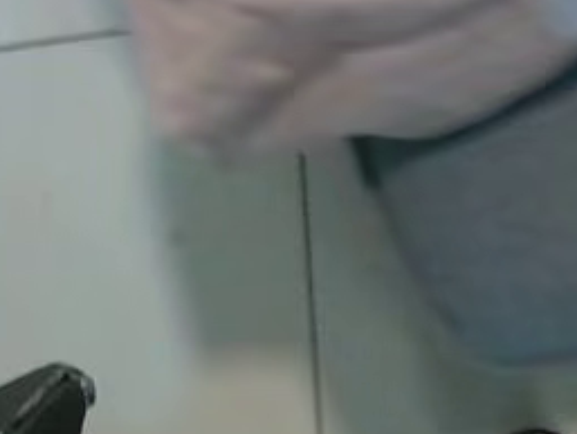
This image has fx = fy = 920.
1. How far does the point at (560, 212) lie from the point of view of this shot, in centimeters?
32.5 cm.
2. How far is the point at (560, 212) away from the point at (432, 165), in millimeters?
Looks like 51 mm.
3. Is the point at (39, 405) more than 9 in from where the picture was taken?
nope
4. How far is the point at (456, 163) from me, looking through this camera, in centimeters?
It's roughly 34.1 cm from the lens.
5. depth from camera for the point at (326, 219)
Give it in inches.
Maybe 28.6 in.
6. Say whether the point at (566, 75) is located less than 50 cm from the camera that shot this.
yep
